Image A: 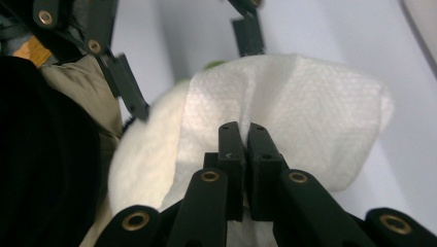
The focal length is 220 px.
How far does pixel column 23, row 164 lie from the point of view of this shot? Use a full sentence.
From where the picture was taken, pixel column 23, row 164 is about 0.253 meters away.
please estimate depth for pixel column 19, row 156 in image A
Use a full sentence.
From the look of it, pixel column 19, row 156 in image A is 0.252 meters from the camera.
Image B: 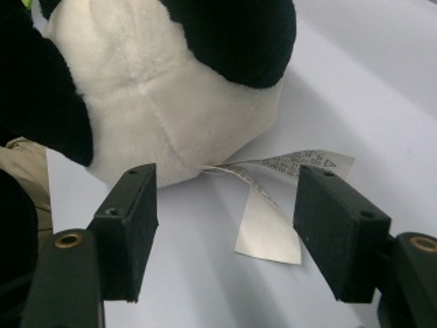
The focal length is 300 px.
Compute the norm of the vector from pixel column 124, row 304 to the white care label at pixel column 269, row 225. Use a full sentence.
The direct distance between pixel column 124, row 304 and the white care label at pixel column 269, row 225 works out to 0.087 meters.
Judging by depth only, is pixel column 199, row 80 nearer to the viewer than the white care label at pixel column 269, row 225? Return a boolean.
True
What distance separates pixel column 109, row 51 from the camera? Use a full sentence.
Along the camera's viewing axis, pixel column 109, row 51 is 0.126 meters out.
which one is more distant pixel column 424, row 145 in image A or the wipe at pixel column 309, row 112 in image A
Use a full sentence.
Checking pixel column 424, row 145 in image A against the wipe at pixel column 309, row 112 in image A, the farther from the camera turns out to be pixel column 424, row 145 in image A.
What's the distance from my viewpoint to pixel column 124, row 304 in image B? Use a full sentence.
The range from the camera to pixel column 124, row 304 in image B is 0.151 meters.
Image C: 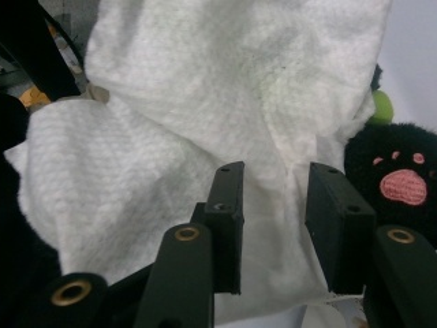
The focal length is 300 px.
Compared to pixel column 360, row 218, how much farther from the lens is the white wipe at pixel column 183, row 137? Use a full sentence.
With pixel column 360, row 218 set to zero depth, the white wipe at pixel column 183, row 137 sits at 0.044 meters.
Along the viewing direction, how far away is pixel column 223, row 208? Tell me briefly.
Pixel column 223, row 208 sits 0.072 meters from the camera.
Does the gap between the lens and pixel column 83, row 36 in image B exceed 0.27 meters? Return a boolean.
False
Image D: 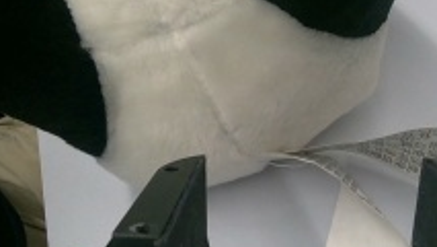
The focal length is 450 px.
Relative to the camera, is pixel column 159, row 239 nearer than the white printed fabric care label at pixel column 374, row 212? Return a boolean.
True
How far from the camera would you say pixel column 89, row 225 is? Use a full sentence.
The distance from the camera to pixel column 89, row 225 is 0.204 meters.
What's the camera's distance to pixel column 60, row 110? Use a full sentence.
The distance between the lens and pixel column 60, row 110 is 0.149 meters.
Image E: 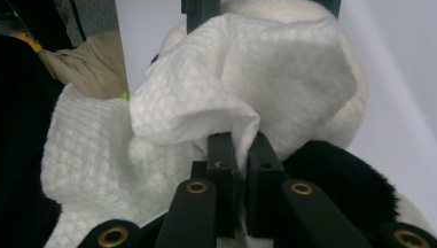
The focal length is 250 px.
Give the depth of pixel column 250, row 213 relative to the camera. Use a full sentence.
Looking through the camera, pixel column 250, row 213 is about 0.079 meters away.
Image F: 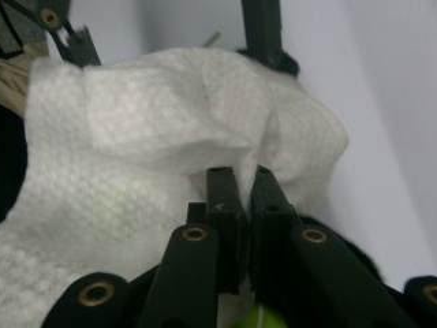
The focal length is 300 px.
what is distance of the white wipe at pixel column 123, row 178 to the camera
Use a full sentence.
The range from the camera to the white wipe at pixel column 123, row 178 is 0.112 meters.
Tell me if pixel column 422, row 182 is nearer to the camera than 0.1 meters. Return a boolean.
False
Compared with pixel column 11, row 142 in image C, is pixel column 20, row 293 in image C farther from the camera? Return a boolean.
False
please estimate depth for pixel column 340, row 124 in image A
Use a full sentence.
The distance from the camera to pixel column 340, row 124 in image A comes out to 0.098 meters.
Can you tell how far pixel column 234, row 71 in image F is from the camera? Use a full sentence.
The estimated depth of pixel column 234, row 71 in image F from the camera is 0.119 meters.
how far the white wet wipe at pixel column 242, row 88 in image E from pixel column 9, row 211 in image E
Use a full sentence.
Measured point to point, the white wet wipe at pixel column 242, row 88 in image E and pixel column 9, row 211 in image E are 0.261 meters apart.
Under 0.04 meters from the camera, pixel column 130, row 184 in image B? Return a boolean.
False
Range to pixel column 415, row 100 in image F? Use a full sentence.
Pixel column 415, row 100 in image F sits 0.244 meters from the camera.
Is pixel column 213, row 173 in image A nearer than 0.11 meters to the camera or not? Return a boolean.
True
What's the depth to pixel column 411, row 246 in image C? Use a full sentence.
Pixel column 411, row 246 in image C is at a depth of 0.058 meters.
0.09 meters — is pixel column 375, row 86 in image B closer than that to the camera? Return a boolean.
False
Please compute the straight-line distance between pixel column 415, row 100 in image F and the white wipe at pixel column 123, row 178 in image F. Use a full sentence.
The Euclidean distance from pixel column 415, row 100 in image F to the white wipe at pixel column 123, row 178 in image F measures 0.243 meters.
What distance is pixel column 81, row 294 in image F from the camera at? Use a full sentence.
Measured from the camera, pixel column 81, row 294 in image F is 0.054 meters away.
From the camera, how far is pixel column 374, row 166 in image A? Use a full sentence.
From the lens, pixel column 374, row 166 in image A is about 0.213 meters away.
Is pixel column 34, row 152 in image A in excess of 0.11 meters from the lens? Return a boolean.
True
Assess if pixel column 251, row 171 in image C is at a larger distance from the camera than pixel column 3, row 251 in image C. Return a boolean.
False
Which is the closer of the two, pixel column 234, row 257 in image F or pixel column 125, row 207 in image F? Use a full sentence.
Between pixel column 125, row 207 in image F and pixel column 234, row 257 in image F, the nearer to the camera turns out to be pixel column 234, row 257 in image F.
